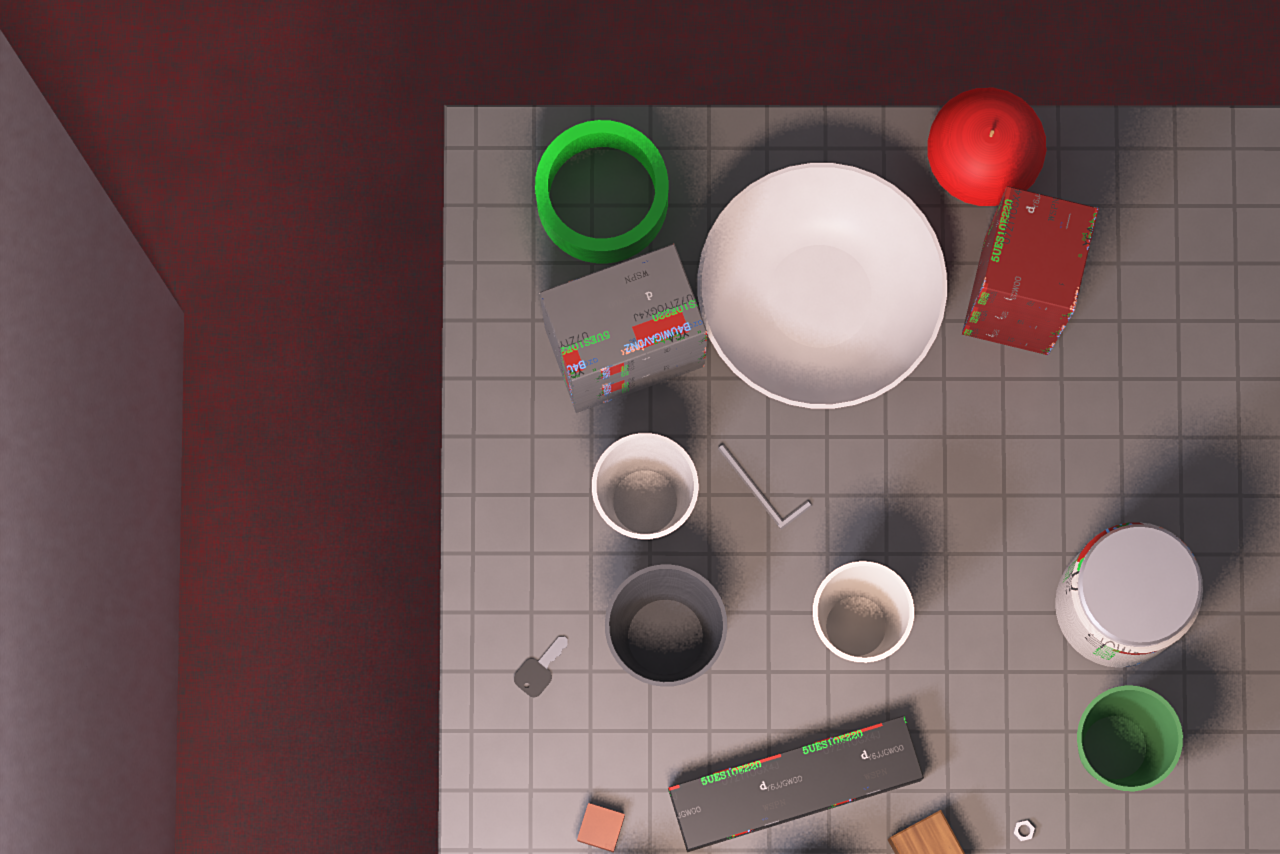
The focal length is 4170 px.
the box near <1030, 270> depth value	277 centimeters
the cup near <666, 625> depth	292 centimeters
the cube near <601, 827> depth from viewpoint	288 centimeters
